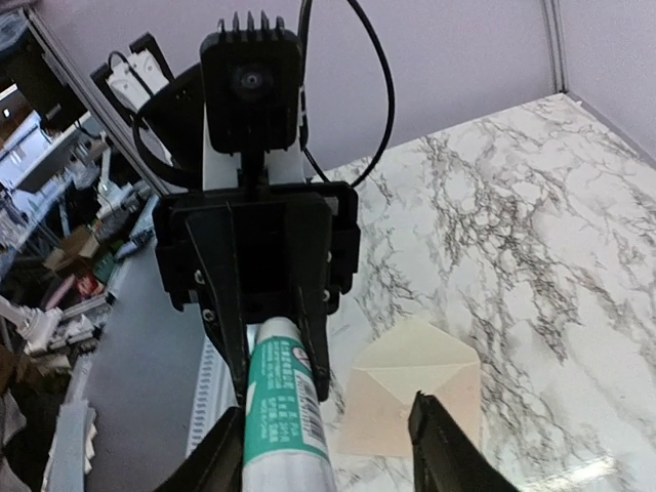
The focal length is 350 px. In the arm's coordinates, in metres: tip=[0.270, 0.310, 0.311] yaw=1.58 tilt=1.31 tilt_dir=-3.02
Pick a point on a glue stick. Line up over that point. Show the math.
Glue stick: at (285, 450)
Spot straight below the gripper: (323, 423)
Gap right in the picture ≈ 0.005 m (as if seen from straight overhead; perspective puts the point's pixel left of the landing spot)
Gap up in the picture ≈ -0.016 m
Picture right, in the arm's axes = (cos(yaw), sin(yaw)) = (cos(1.58), sin(1.58)) = (-0.009, 1.000)
Picture up, in the arm's axes = (-sin(yaw), cos(yaw)) = (-1.000, -0.009)
Move = gap right × picture right + gap up × picture up = 0.005 × (-0.009, 1.000) + (-0.016) × (-1.000, -0.009) = (0.016, 0.005) m
Goal = tip + move = (0.270, 0.310) + (0.016, 0.005) = (0.286, 0.315) m
Distance to move = √(0.016² + 0.005²) = 0.017 m
Already lined up (within 0.02 m)? 0.017 < 0.02, so yes
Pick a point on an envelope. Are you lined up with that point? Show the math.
Envelope: at (415, 358)
Spot straight below the gripper: (323, 423)
Gap right in the picture ≈ -0.001 m
Gap up in the picture ≈ 0.171 m
Picture right, in the arm's axes = (cos(yaw), sin(yaw)) = (cos(1.58), sin(1.58)) = (-0.009, 1.000)
Picture up, in the arm's axes = (-sin(yaw), cos(yaw)) = (-1.000, -0.009)
Move = gap right × picture right + gap up × picture up = -0.001 × (-0.009, 1.000) + 0.171 × (-1.000, -0.009) = (-0.171, -0.003) m
Goal = tip + move = (0.270, 0.310) + (-0.171, -0.003) = (0.099, 0.307) m
Distance to move = √((-0.171)² + (-0.003)²) = 0.171 m
Lined up (within 0.02 m)? 0.171 ≥ 0.02, so no
